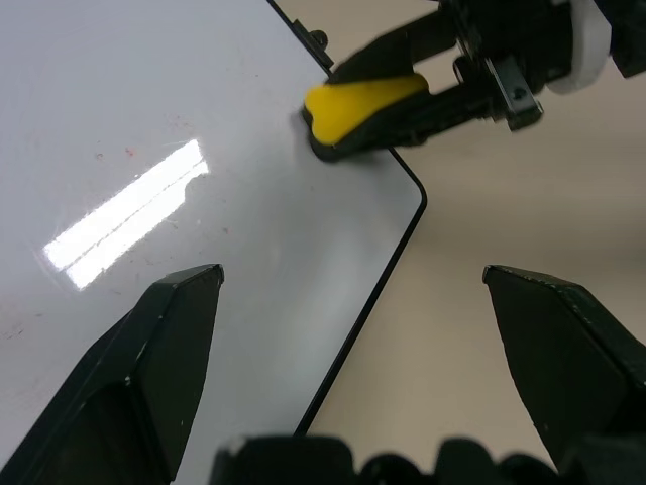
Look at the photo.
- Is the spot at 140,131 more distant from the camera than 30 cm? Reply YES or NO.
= NO
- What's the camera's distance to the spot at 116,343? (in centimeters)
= 6.4
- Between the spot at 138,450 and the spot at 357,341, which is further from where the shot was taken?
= spot at 357,341
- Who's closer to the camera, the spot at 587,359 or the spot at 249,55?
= spot at 587,359
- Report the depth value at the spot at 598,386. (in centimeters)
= 6.4
